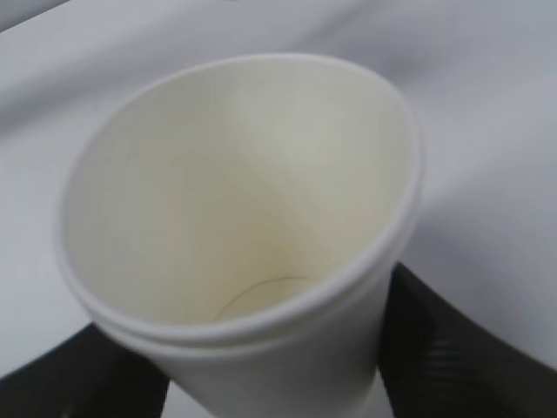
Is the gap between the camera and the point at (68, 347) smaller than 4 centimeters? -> no
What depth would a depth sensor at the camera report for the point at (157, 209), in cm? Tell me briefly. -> Maybe 11.5 centimeters.
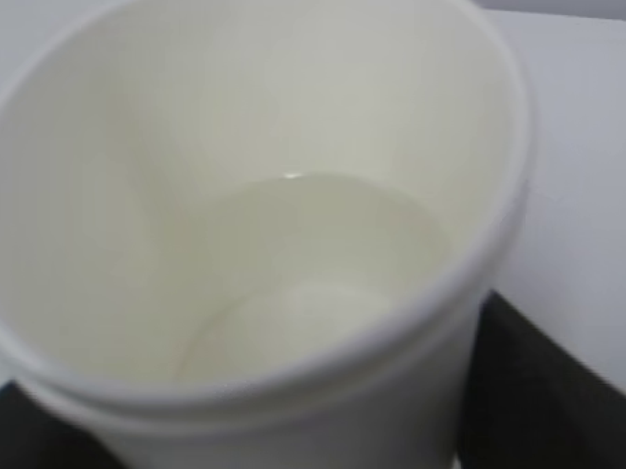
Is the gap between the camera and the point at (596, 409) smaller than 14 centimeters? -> yes
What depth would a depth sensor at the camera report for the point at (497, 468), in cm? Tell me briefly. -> Maybe 10.2 centimeters.
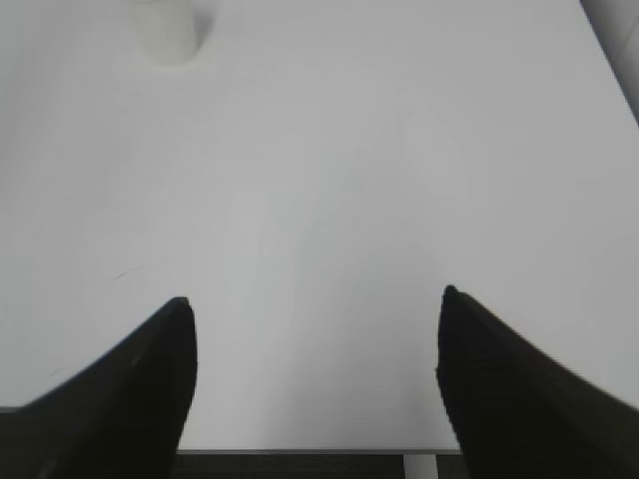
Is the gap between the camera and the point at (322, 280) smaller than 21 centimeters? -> no
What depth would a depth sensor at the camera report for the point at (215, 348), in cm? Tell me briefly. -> Maybe 33.9 centimeters.
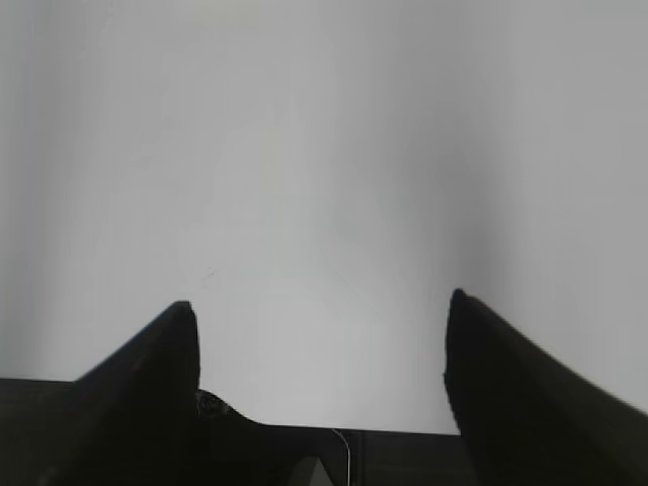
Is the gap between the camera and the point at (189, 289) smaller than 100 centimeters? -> yes
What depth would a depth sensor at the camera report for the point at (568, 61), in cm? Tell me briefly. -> Maybe 41.9 centimeters.
